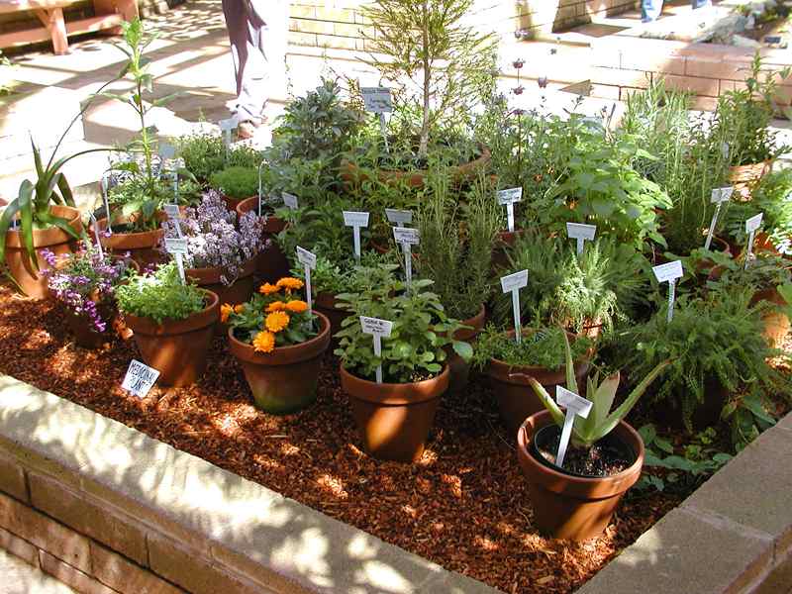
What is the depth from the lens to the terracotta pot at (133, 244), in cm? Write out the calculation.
Edges: (95, 226), (162, 239)
Actual size parallel to the image plane ≈ 29.4 cm
Size in pixels = √((162 - 95)² + (239 - 226)²) = 68 px
Focal length ≈ 920 px
Depth = focal length · actual size / size in pixels = 920 · 29.4 / 68 = 397.8 cm
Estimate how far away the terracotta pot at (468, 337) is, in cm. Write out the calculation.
Edges: (482, 306), (456, 392)
Actual size parallel to the image plane ≈ 31.6 cm
Size in pixels = √((482 - 456)² + (392 - 306)²) = 90 px
Depth = focal length · actual size / size in pixels = 920 · 31.6 / 90 = 323.0 cm
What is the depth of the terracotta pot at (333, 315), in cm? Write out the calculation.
Edges: (317, 293), (341, 328)
Actual size parallel to the image plane ≈ 16.1 cm
Size in pixels = √((341 - 317)² + (328 - 293)²) = 42 px
Depth = focal length · actual size / size in pixels = 920 · 16.1 / 42 = 352.7 cm
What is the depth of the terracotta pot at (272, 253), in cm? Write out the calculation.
Edges: (254, 195), (277, 278)
Actual size parallel to the image plane ≈ 38.1 cm
Size in pixels = √((277 - 254)² + (278 - 195)²) = 86 px
Depth = focal length · actual size / size in pixels = 920 · 38.1 / 86 = 407.6 cm
